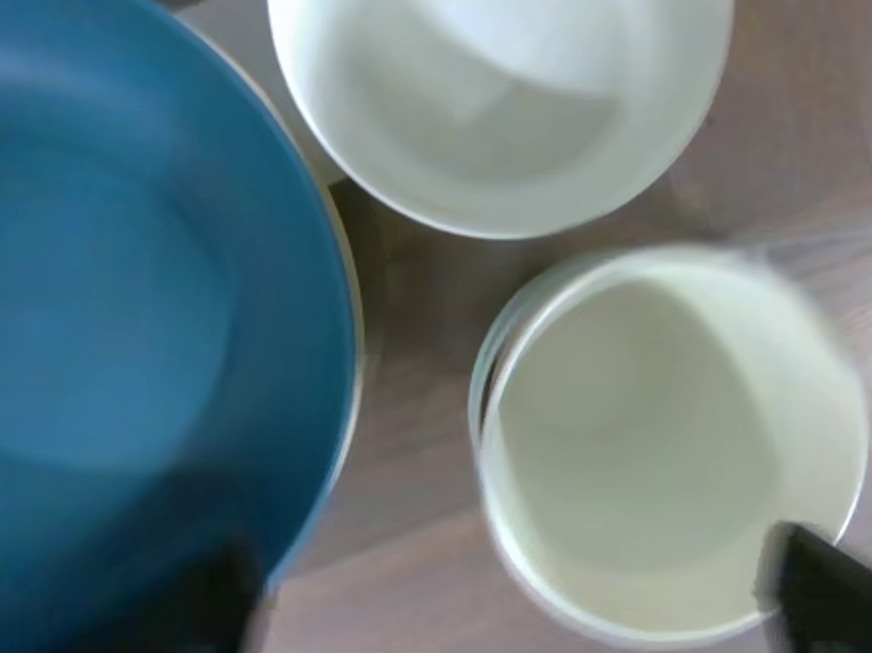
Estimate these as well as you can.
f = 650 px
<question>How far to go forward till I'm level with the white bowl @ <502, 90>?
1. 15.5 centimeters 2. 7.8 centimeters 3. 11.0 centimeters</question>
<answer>1. 15.5 centimeters</answer>
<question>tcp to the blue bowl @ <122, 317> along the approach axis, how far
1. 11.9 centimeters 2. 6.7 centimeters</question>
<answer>1. 11.9 centimeters</answer>
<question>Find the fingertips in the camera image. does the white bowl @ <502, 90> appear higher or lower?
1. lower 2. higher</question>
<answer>2. higher</answer>
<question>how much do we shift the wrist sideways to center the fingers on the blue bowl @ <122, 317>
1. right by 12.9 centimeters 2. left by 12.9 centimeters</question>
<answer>2. left by 12.9 centimeters</answer>
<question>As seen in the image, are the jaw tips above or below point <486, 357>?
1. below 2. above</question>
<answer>1. below</answer>
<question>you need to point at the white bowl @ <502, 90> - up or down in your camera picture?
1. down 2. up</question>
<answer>2. up</answer>
